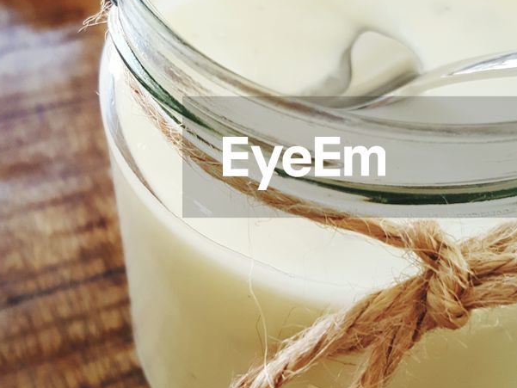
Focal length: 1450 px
Hey, which is nearer the camera, the surface at (387,15) or the surface at (402,164)? the surface at (402,164)
Looking at this photo, what's the depth of the twine knot at pixel (443,277) (mm)? 229mm
Can you tell how far the surface at (248,220) is from the camera (mm)? 255mm
How far from the camera would you say the surface at (340,64) is (mm)? 291mm
how far is it the surface at (402,164) to the twine knot at pixel (443,277)
Report lengths in mm. 19mm
I need the actual distance from the surface at (387,15) to the surface at (248,220), not the on-screen one. Report lengths in mm. 71mm
